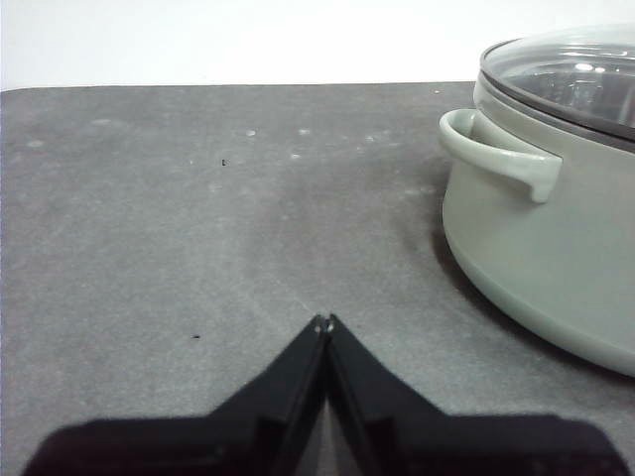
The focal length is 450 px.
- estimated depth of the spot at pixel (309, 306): 301 millimetres
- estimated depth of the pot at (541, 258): 240 millimetres
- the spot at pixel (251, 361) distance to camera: 262 millimetres
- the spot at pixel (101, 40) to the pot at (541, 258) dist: 666 millimetres
